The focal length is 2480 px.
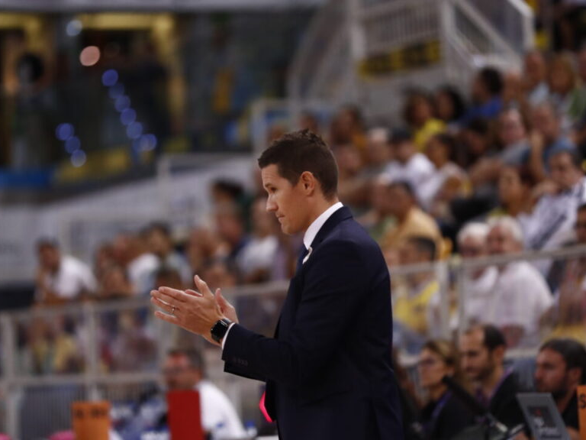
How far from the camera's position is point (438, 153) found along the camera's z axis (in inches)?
846

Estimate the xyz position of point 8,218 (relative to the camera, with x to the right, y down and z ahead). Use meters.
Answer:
(-4.10, -0.02, 35.76)

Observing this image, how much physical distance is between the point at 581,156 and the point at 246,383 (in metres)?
2.96

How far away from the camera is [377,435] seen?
7156 mm

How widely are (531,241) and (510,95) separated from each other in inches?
195

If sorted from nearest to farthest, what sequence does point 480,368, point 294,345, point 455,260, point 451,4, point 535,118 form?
point 294,345 → point 480,368 → point 455,260 → point 535,118 → point 451,4

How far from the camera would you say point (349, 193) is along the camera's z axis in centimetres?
2369

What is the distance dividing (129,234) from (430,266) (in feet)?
44.3

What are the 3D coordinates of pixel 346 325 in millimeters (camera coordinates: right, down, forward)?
(153, 304, 7148)

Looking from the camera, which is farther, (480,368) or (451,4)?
(451,4)

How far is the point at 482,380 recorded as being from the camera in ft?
41.3

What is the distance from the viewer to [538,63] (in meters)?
21.8

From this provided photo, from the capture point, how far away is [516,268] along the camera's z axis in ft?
45.0

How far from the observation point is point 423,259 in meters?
16.6

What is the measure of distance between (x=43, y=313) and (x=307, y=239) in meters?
14.0

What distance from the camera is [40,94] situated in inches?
1355

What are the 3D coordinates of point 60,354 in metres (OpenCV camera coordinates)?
(-1.96, 1.13, 20.97)

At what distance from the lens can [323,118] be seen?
29.5 metres

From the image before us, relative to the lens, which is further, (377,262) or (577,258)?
(577,258)

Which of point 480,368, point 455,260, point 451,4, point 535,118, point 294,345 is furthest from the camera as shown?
point 451,4

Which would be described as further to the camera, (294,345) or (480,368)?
(480,368)

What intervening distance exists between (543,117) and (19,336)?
5.85m

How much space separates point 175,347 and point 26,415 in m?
4.44
